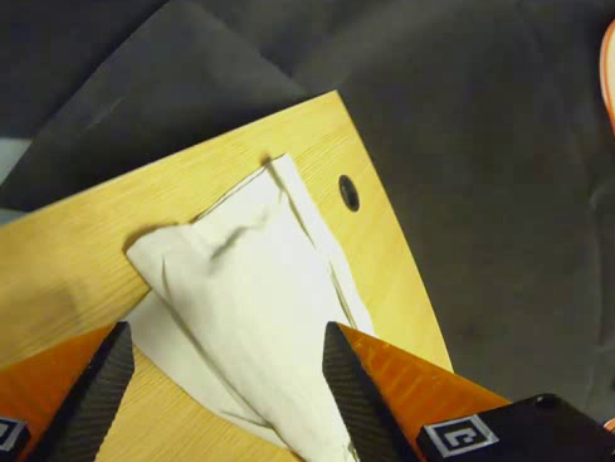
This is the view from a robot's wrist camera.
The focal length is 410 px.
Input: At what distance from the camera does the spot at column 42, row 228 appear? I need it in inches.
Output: 6.8in
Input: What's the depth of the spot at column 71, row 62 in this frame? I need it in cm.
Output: 43.0cm
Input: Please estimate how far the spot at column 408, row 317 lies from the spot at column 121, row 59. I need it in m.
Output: 0.609m
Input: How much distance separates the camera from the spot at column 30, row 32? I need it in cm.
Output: 33.2cm
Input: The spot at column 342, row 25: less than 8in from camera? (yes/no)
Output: no
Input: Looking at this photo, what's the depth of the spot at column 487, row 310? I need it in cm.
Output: 69.1cm
